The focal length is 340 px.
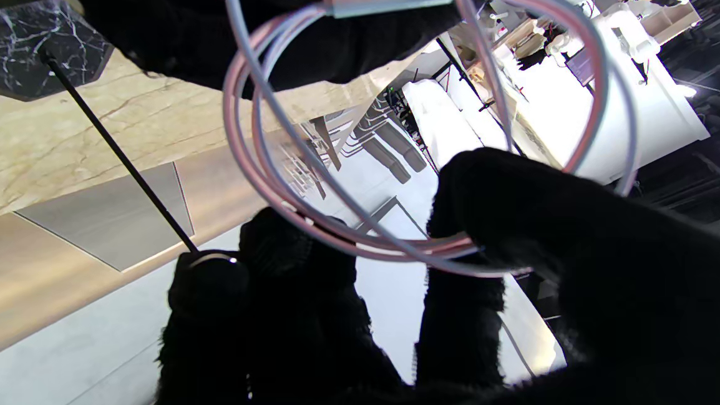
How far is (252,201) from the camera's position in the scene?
2.178 feet

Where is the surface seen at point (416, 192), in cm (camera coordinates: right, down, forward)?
(20.9, -3.7, 126.6)

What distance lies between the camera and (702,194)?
10.616 feet

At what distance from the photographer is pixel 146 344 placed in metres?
0.44

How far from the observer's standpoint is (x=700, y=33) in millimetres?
3534

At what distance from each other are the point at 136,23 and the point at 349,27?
0.07 m

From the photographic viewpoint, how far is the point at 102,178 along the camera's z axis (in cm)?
43.0

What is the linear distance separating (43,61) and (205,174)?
396mm

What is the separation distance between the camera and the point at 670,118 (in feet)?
11.17

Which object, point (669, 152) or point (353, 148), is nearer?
point (353, 148)

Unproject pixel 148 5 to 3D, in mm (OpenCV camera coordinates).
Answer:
(-60, -56, 95)

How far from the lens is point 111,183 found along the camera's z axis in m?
0.48

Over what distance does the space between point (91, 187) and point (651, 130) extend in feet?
15.04

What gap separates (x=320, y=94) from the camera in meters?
0.69

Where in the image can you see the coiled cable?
(393, 165)

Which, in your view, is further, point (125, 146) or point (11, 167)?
point (125, 146)

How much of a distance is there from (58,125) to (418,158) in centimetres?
111.7

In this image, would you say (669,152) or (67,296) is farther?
(669,152)
